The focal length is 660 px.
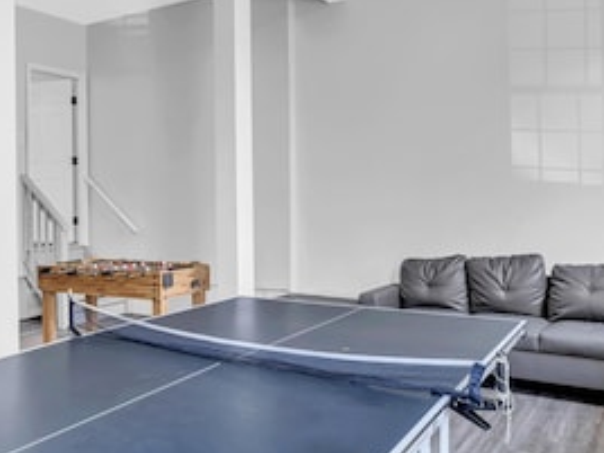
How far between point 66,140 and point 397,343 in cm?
538

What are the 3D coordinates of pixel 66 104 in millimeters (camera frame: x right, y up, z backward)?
(-2599, 1345, -6848)

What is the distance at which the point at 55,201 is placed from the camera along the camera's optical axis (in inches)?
263

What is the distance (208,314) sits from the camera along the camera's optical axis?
119 inches

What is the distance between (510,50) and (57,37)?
4.37 m

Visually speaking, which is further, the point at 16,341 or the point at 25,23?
the point at 25,23

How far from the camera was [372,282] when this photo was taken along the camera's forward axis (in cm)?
594

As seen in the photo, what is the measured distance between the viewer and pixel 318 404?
5.90ft

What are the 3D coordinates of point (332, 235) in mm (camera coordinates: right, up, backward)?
(223, -72, -6045)

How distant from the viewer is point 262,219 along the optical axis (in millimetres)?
6258

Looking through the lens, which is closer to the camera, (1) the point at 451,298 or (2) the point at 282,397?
(2) the point at 282,397

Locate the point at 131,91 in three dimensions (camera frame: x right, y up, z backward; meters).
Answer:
(-1.85, 1.46, -6.83)

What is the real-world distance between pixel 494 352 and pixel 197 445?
123 cm

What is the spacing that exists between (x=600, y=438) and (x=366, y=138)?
2948mm

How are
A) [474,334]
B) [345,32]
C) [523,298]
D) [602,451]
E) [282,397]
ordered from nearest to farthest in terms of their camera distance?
[282,397]
[474,334]
[602,451]
[523,298]
[345,32]

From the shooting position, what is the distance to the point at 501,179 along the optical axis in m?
5.39

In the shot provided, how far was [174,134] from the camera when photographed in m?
6.66

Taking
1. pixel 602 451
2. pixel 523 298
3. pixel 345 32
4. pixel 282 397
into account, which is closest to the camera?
pixel 282 397

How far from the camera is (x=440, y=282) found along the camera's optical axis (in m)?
5.07

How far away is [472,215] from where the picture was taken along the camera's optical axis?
5.51m

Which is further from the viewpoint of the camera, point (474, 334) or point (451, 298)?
point (451, 298)

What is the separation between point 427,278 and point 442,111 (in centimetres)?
139

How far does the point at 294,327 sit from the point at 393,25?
12.1ft
